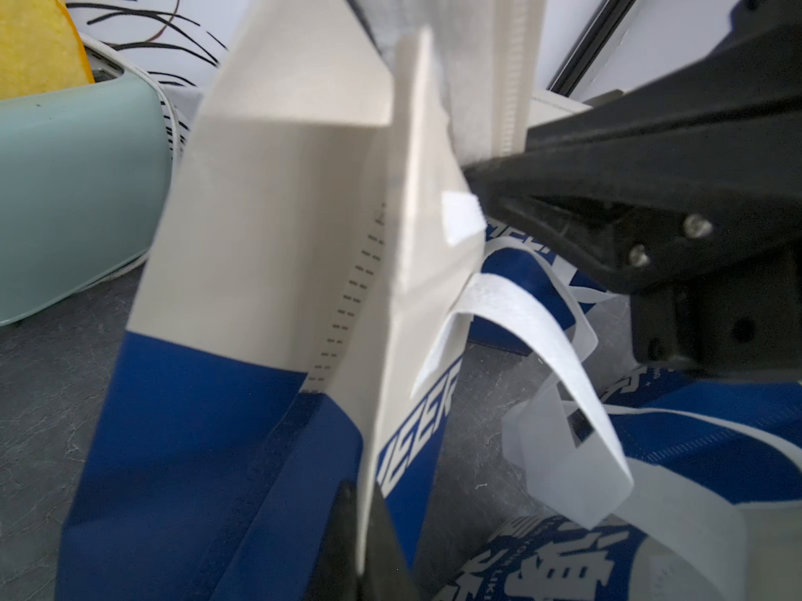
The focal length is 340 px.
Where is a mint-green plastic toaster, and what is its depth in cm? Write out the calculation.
Location: (24, 186)
Opposite edges: (3, 101), (43, 307)
Apparent span = √((43 - 3)² + (307 - 101)²) = 210 px
Real span ≈ 15.5 cm
Depth = focal length · real span / apparent span = 340 · 15.5 / 210 = 25.1 cm
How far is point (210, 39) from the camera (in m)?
0.382
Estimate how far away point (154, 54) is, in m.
0.368
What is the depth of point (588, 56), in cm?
65.3
